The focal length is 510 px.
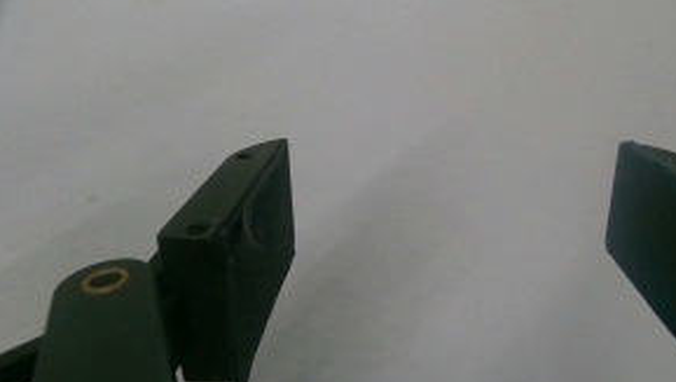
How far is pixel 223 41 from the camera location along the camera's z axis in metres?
0.17

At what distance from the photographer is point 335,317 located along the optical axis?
0.458ft

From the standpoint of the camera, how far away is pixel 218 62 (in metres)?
0.17

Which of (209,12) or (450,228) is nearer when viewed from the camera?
(450,228)

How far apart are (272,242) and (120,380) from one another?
4.1 centimetres

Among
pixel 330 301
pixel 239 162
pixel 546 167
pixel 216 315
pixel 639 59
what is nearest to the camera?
pixel 216 315

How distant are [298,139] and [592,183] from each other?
10.4 cm

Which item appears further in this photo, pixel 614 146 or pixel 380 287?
pixel 614 146

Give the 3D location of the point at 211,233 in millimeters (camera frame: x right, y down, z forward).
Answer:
(-17, 6, 72)

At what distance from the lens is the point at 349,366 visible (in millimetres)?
134

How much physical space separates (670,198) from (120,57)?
15.6 cm

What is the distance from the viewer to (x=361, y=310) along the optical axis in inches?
5.56

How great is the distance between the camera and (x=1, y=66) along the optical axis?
158 mm

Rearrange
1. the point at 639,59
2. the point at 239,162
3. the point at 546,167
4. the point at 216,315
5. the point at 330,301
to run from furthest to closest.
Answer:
the point at 639,59 → the point at 546,167 → the point at 330,301 → the point at 239,162 → the point at 216,315

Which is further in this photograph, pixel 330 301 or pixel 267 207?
pixel 330 301

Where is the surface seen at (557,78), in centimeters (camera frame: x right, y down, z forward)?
(8.6, -4.4, 18.9)

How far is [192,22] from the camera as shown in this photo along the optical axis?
6.91 inches

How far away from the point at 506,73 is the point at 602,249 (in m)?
0.07

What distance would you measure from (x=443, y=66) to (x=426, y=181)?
0.05 m

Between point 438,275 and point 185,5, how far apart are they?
0.12 m

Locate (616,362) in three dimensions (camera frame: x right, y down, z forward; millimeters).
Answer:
(83, 51, 144)

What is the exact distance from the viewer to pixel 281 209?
9.9 centimetres

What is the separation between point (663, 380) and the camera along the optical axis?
14.4 cm
